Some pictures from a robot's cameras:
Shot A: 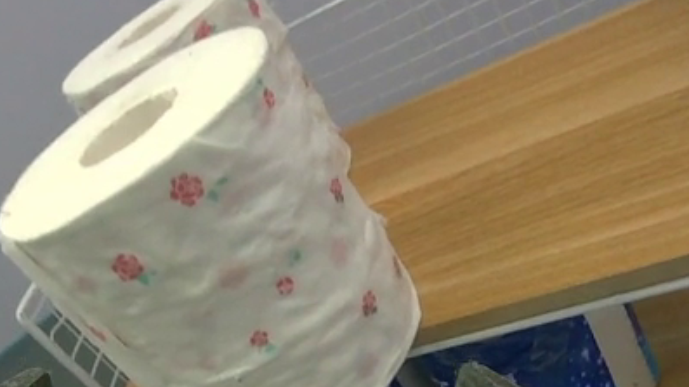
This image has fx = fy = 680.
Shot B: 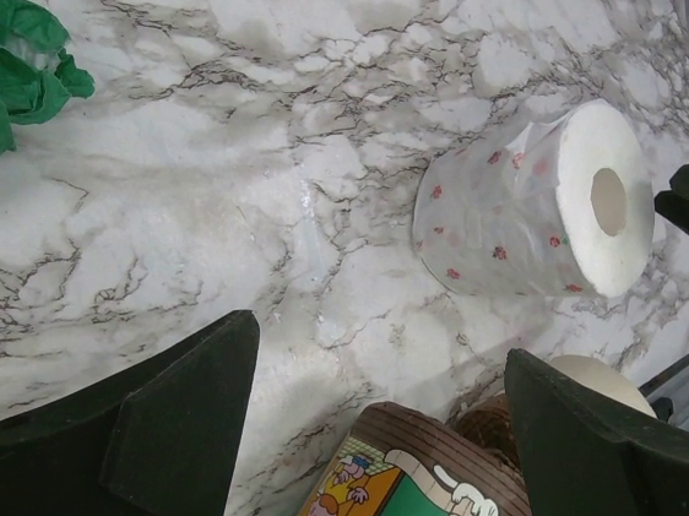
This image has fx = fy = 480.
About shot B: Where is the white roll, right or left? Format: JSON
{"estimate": "right"}
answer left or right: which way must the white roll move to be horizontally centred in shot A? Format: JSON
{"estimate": "right"}
